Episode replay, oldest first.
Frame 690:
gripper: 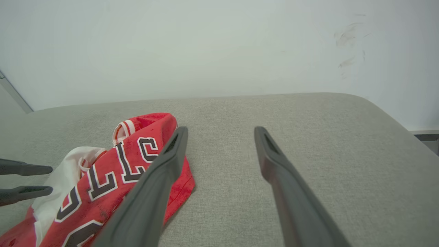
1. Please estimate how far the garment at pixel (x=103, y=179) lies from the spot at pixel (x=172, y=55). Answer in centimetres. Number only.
50.3
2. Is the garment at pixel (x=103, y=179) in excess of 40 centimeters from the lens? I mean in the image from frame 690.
no
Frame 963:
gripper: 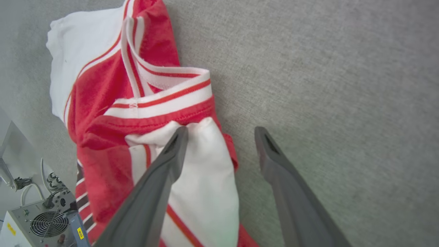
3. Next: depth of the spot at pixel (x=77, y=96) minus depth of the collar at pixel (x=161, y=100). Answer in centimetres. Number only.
2.2
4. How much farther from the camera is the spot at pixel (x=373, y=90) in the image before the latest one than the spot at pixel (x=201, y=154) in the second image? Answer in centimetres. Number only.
49.1
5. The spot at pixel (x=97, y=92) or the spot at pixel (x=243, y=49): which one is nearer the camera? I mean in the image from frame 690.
spot at pixel (x=243, y=49)
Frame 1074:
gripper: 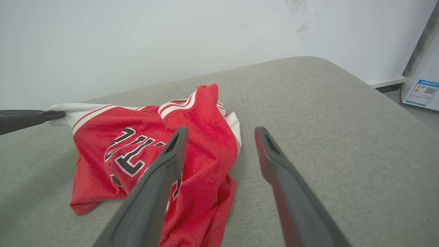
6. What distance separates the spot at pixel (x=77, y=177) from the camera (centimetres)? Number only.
21.2
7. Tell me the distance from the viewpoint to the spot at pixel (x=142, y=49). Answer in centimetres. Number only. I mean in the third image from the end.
58.9
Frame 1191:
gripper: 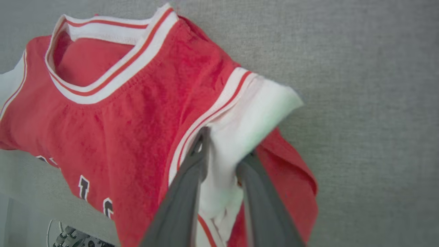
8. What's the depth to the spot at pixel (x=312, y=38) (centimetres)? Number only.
12.1
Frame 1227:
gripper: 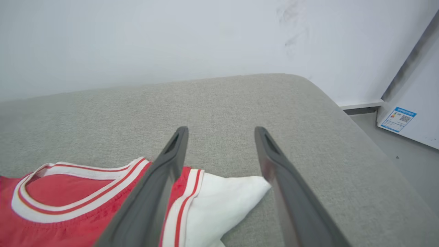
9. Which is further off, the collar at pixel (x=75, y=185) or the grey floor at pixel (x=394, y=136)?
grey floor
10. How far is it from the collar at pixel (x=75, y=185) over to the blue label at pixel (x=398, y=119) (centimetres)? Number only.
104.4
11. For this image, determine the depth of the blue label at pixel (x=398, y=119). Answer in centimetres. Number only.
66.9
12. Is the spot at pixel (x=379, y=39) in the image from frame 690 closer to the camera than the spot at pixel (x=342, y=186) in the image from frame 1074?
no
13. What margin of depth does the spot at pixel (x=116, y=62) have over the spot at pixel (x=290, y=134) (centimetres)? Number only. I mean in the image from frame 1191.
2.9
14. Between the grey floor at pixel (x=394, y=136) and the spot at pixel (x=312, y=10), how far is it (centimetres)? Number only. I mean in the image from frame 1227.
66.3
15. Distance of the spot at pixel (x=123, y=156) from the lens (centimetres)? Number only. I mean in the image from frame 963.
10.1
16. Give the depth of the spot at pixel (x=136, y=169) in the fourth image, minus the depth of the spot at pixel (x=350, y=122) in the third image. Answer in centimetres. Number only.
-11.2
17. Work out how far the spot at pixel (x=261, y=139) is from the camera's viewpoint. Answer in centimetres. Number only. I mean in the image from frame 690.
9.4
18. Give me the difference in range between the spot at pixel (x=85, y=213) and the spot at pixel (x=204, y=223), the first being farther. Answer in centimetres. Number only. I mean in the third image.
4.0
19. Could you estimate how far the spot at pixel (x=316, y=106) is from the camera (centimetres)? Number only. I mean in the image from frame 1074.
28.3
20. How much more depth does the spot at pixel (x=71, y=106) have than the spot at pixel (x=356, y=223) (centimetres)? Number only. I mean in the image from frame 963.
2.6
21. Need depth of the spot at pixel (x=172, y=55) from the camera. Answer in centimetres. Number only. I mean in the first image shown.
59.2
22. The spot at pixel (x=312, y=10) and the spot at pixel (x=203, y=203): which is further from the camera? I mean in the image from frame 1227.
spot at pixel (x=312, y=10)
